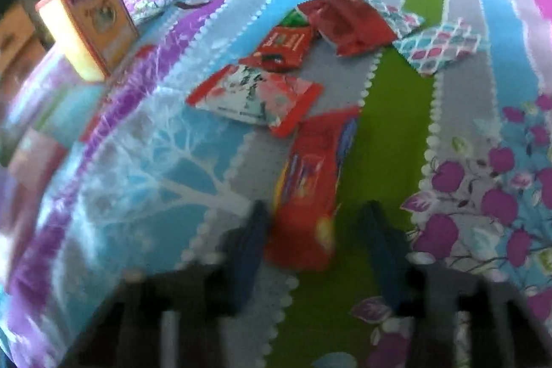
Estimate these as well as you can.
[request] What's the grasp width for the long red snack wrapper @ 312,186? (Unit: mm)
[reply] 25 mm
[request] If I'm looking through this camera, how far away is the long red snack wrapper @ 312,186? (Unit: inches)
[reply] 4.5 in
